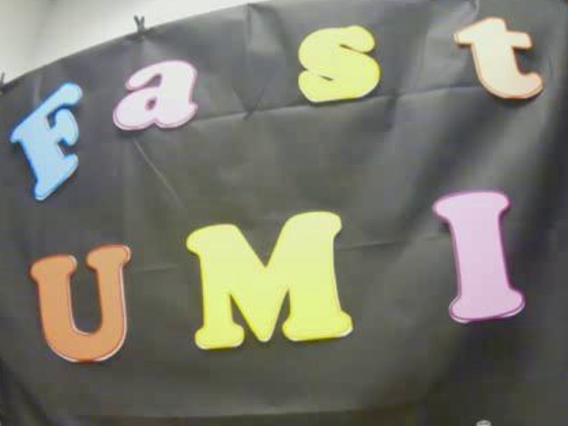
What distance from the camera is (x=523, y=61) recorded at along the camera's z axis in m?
0.952

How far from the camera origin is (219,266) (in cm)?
97.0

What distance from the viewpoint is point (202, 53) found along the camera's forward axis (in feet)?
3.767

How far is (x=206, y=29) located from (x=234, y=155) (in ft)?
1.657

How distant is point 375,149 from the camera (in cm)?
97.8

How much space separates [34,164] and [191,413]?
927 mm

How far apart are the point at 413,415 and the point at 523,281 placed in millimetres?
406

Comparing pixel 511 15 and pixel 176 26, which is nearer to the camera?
pixel 511 15

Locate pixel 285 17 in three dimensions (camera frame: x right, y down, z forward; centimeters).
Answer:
(-2.7, -65.6, 114.9)

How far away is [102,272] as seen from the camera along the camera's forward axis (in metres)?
1.025

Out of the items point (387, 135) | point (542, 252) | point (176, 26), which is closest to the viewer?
point (542, 252)

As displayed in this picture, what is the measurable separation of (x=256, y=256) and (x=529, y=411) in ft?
2.353

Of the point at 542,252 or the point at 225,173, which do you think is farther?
the point at 225,173

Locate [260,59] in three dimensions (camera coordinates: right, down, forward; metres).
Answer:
(-0.079, -0.476, 1.110)

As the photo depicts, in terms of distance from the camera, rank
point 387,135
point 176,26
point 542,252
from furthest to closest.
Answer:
point 176,26 > point 387,135 > point 542,252

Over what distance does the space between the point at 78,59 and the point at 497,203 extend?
134.4cm

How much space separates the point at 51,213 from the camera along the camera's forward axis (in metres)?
1.107

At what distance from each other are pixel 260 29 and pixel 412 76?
457 mm

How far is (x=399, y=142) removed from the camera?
3.167ft

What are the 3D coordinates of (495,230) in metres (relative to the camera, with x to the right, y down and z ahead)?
(0.437, 0.027, 0.838)

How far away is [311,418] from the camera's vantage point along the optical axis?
2.741ft

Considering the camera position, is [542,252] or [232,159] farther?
[232,159]

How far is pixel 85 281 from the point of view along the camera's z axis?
3.400 feet
